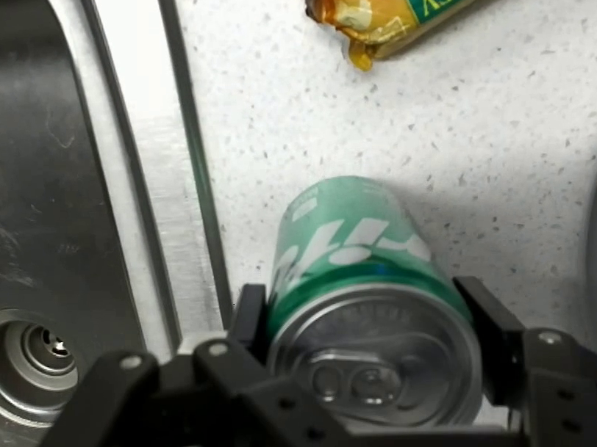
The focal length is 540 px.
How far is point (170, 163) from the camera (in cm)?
23.4
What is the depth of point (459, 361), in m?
0.13
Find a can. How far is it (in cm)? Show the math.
Location: (370, 328)
Edges: (269, 306), (461, 297)
Span in pixels = √((461 − 269)² + (306 − 297)²) = 192 px
Actual span ≈ 4.9 cm
Distance = focal length × actual span / span in pixels = 540 × 4.9 / 192 = 13.8 cm
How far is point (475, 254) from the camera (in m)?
0.23
